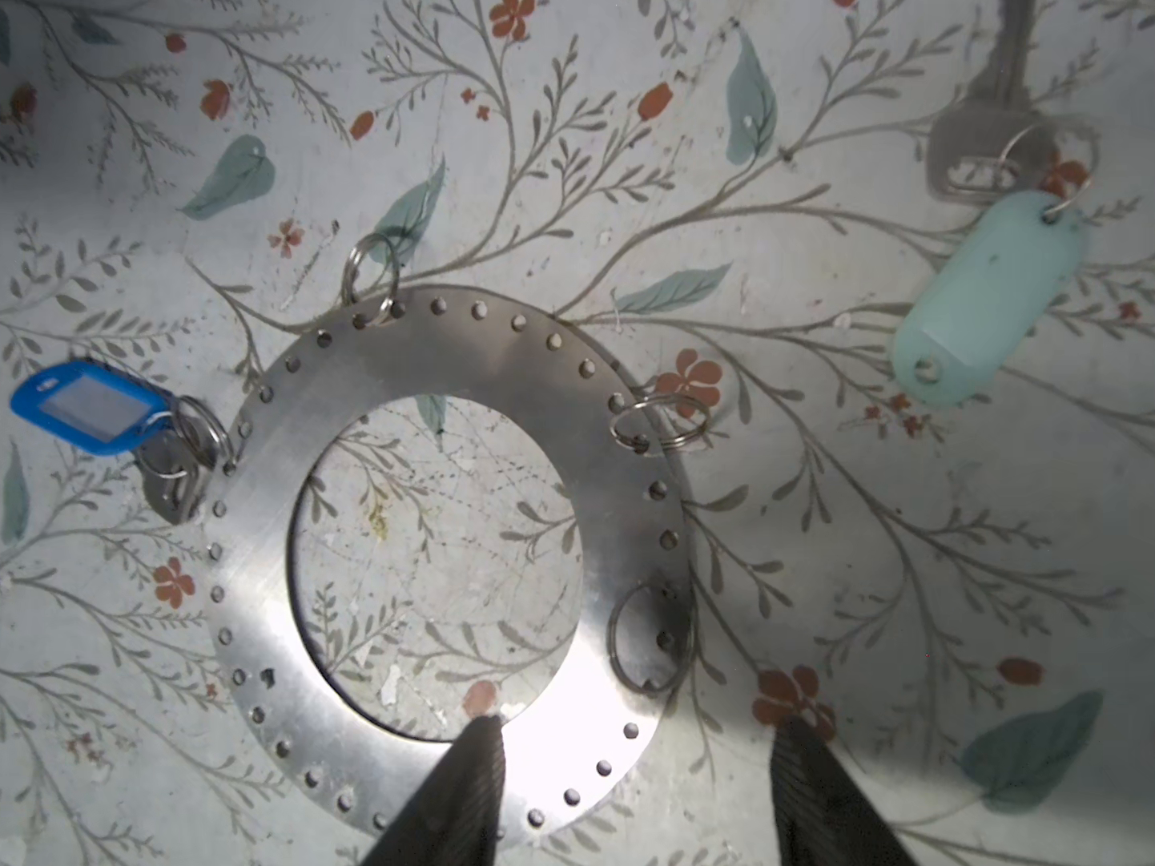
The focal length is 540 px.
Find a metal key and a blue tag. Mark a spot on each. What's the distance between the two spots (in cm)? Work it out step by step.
Metal key: pixel (979, 126), depth ≈ 12.3 cm
Blue tag: pixel (77, 400), depth ≈ 16.1 cm
Offset across the image ≈ 25.1 cm
Depth offset = 16.1 - 12.3 = 3.8 cm
Straight-line distance = sqrt(offset across the image^2 + depth offset^2) = sqrt(25.1^2 + 3.8^2) = 25.4 cm
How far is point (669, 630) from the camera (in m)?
0.132
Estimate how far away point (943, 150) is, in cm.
12.5
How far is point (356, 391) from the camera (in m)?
0.150
